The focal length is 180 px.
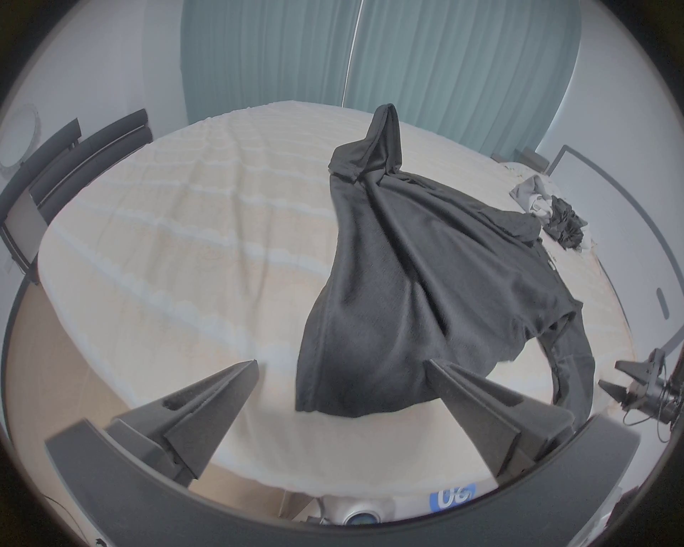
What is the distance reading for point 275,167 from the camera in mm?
249

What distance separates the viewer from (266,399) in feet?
0.295

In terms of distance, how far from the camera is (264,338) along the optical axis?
111mm

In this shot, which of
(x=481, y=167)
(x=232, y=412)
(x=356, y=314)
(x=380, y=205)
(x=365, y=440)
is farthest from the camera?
(x=481, y=167)

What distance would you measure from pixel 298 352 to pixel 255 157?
310 mm

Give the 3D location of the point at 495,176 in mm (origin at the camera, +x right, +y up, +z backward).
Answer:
(639, 401, -570)

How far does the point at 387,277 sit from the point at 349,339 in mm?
63

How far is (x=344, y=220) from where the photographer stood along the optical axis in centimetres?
18.2

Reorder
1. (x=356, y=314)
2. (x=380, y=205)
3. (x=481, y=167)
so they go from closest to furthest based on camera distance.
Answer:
1. (x=356, y=314)
2. (x=380, y=205)
3. (x=481, y=167)

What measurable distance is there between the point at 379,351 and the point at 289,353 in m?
0.058

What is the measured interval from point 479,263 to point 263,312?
0.232m

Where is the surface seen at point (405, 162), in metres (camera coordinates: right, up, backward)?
(0.140, 0.242, -0.355)

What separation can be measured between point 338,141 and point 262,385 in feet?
1.533

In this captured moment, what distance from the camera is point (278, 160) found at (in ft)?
0.867

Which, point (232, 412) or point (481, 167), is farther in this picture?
point (481, 167)

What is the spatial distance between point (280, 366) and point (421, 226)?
204mm

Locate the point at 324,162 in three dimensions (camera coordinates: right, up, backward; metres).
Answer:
(-0.028, 0.189, -0.284)

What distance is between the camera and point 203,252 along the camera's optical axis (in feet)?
0.465

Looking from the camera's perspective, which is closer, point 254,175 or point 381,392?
point 381,392

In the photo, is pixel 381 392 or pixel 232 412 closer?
pixel 232 412

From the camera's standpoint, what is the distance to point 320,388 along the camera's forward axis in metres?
0.095

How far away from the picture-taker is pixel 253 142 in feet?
1.018

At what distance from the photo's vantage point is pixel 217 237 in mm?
154
